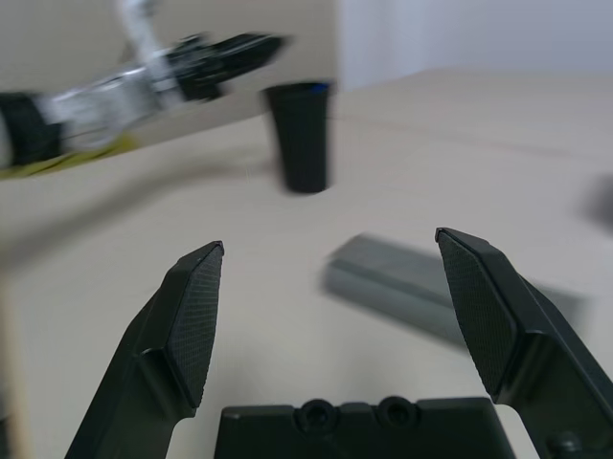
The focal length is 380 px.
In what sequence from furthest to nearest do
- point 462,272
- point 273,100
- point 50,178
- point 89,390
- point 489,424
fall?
point 50,178 → point 273,100 → point 89,390 → point 462,272 → point 489,424

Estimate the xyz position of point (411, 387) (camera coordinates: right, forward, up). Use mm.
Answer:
(57, 194, -83)

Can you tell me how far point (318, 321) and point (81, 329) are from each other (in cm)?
16.0

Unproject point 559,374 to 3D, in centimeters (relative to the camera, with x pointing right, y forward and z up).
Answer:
(5.0, 7.2, -2.8)

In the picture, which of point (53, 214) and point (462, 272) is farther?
point (53, 214)

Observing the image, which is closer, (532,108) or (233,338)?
(233,338)

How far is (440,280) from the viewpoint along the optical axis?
0.215 metres

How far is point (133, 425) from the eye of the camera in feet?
0.237

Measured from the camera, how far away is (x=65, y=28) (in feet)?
2.389

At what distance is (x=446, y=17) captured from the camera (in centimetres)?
92.8

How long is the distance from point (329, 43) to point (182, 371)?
112.5cm

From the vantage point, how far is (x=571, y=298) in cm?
19.3

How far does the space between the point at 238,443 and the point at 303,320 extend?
0.185m

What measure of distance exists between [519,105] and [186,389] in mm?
715

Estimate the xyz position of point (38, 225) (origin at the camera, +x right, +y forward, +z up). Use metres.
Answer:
(-0.278, 0.394, 0.004)

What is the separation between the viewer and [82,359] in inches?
9.03

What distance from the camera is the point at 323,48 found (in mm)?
1054

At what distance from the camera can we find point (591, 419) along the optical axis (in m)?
0.065

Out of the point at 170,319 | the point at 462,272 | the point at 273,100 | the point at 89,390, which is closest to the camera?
the point at 170,319

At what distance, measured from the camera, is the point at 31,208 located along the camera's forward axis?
429 mm

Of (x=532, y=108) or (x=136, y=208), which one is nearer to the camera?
(x=136, y=208)

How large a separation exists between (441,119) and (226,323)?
0.512 m

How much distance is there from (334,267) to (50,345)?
0.628 feet
